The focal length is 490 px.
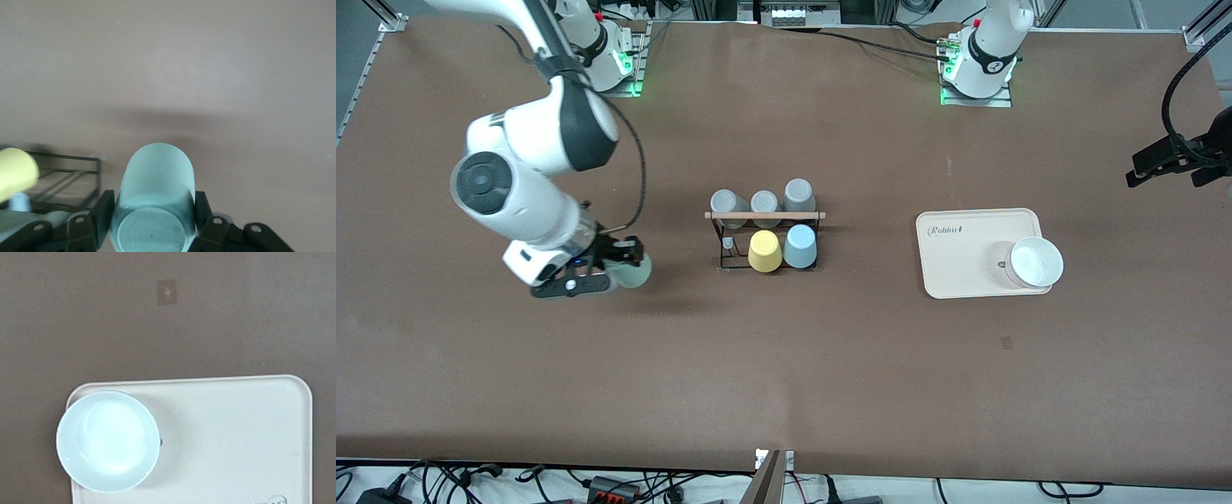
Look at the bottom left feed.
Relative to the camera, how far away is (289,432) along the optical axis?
24.23 inches

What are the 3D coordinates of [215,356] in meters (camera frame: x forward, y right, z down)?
(0.609, 0.058, -0.025)

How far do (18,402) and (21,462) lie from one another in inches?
3.01

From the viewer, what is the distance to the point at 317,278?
611 millimetres

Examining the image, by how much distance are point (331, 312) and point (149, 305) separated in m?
0.22

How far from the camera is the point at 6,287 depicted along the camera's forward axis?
1.951 feet

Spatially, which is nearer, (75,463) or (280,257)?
(75,463)

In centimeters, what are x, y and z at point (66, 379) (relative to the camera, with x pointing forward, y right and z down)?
(60.2, -12.5, 0.2)

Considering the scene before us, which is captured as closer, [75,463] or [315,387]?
[75,463]

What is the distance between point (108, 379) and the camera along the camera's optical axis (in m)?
0.60

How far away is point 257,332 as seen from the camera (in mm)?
611

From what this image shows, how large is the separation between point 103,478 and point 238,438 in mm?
177

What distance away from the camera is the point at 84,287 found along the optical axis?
1.966ft

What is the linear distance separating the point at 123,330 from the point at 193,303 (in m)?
0.09

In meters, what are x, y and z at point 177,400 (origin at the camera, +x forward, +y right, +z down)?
(0.608, 0.012, 0.029)

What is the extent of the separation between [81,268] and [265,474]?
34.1 centimetres

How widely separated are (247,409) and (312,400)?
8.3cm

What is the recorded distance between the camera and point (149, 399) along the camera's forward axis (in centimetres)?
60.6

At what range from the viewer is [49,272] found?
597 mm

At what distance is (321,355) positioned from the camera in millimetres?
616
